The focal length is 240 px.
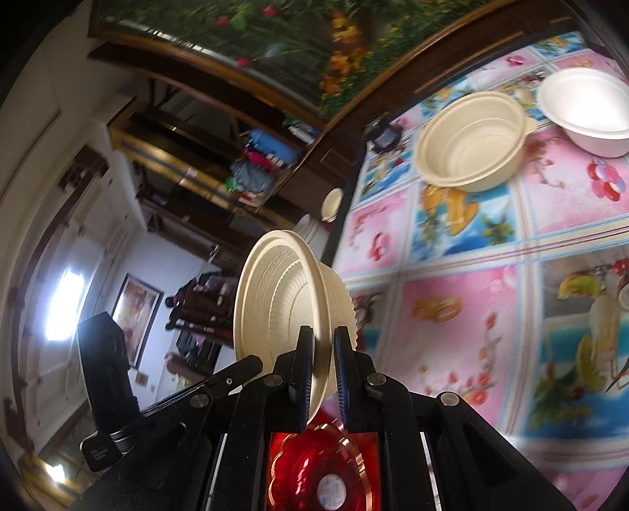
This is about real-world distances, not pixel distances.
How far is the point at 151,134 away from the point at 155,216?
2.913 m

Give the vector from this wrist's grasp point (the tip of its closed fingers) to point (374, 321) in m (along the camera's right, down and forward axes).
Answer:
(0.061, 0.021, 0.139)

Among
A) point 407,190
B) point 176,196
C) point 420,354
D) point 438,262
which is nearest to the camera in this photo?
point 420,354

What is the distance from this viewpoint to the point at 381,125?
37.9 centimetres

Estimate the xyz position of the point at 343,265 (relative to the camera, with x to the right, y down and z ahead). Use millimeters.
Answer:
(35, -8, 381)

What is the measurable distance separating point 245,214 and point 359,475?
2.376 m

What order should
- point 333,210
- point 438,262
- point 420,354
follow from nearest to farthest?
point 420,354 < point 438,262 < point 333,210

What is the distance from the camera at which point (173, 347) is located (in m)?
4.071

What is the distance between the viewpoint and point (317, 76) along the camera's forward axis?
3.222 ft

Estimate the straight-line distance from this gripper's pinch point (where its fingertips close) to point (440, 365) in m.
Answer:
0.117

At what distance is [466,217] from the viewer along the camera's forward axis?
0.703 ft

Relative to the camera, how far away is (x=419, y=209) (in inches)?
11.15

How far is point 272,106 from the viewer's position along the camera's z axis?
1.308 meters

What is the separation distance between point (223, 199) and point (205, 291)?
151.4cm

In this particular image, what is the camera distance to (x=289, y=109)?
1153 mm

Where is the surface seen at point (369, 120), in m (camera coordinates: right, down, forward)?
(0.256, -0.794, 1.088)

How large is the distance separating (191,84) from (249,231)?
9.793 feet

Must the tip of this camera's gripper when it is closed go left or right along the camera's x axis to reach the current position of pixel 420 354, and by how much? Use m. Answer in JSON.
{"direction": "right", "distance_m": 0.089}

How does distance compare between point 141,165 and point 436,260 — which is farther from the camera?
point 141,165

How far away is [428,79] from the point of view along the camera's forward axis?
29.48 inches

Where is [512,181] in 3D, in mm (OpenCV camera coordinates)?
(191, -89, 172)

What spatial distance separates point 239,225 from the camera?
12.838 feet

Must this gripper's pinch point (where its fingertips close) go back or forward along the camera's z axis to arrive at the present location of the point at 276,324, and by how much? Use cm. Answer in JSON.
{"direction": "forward", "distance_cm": 9.4}

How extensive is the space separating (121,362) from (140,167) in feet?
11.722

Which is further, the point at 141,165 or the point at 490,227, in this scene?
the point at 141,165

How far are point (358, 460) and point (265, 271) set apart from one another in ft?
0.578

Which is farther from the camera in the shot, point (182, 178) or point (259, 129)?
point (182, 178)
